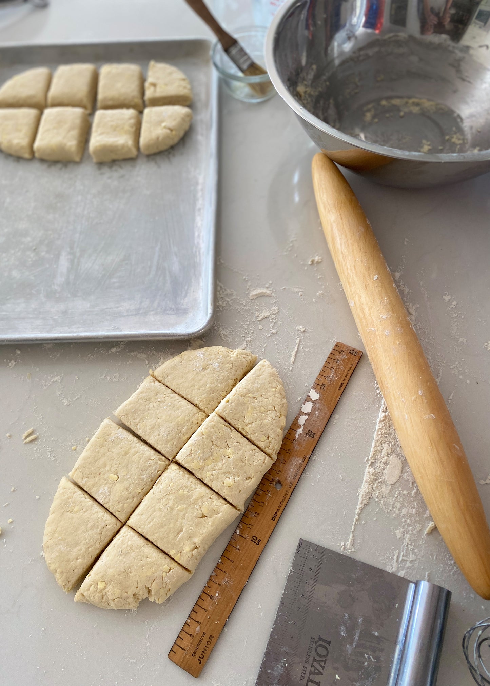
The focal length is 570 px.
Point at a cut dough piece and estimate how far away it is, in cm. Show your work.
Location: (131, 574)
Opposite edges: (80, 586), (179, 564)
Size in pixels = √((179 − 80)² + (586 − 564)²) = 101 px
Actual size ≈ 6.9 cm
Distance from the camera = focal length × actual size ÷ size in pixels = 570 × 6.9 ÷ 101 = 38.9 cm
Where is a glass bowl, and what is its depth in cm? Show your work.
Location: (234, 73)
Opposite edges: (243, 28), (245, 101)
Size in pixels = √((245 − 243)² + (101 − 28)²) = 73 px
Actual size ≈ 8.0 cm
Distance from the camera = focal length × actual size ÷ size in pixels = 570 × 8.0 ÷ 73 = 62.5 cm
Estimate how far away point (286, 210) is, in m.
0.540
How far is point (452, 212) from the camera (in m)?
0.521
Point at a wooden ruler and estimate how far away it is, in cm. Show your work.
Location: (261, 515)
Opposite edges: (182, 666), (349, 348)
Size in pixels = √((349 − 182)² + (666 − 348)²) = 359 px
Actual size ≈ 26.0 cm
Distance from the camera = focal length × actual size ÷ size in pixels = 570 × 26.0 ÷ 359 = 41.3 cm
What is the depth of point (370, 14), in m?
0.555
